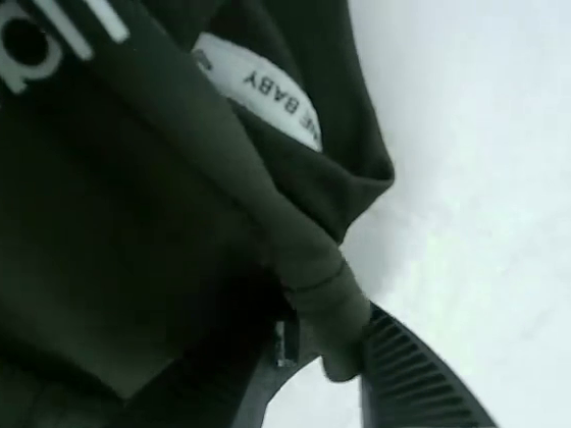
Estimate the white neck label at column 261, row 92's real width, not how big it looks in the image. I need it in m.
0.01

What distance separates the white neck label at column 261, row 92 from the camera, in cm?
9

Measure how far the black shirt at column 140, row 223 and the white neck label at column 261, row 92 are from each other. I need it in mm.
46

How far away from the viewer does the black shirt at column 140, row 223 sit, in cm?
11

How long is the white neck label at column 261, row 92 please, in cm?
3

